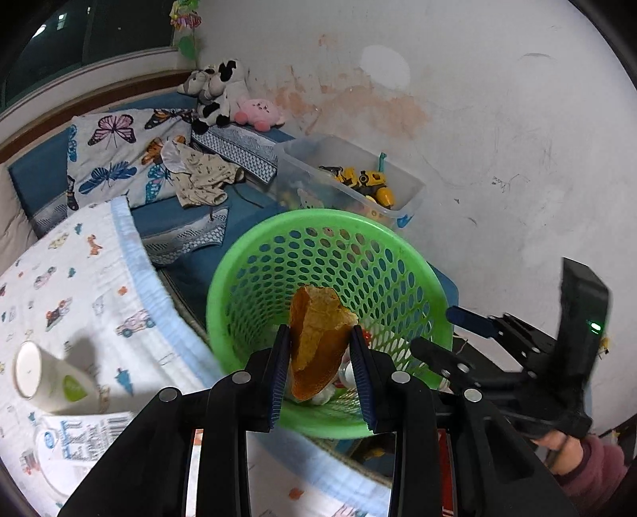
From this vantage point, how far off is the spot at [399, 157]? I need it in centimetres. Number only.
74.9
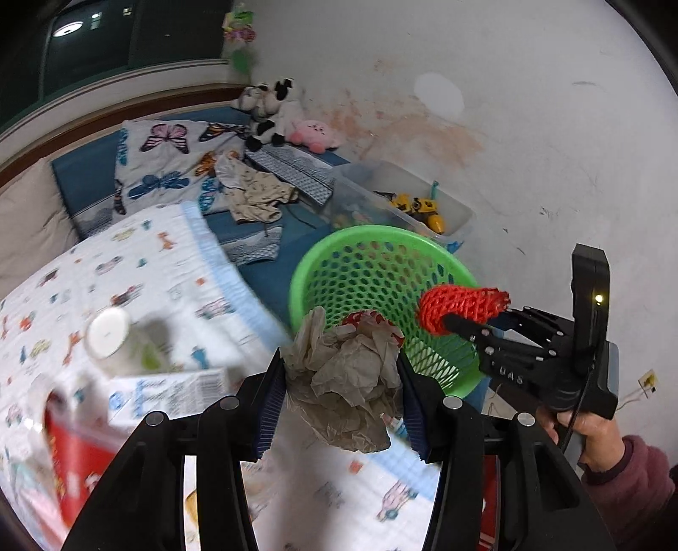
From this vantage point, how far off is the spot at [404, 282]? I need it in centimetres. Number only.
44.4
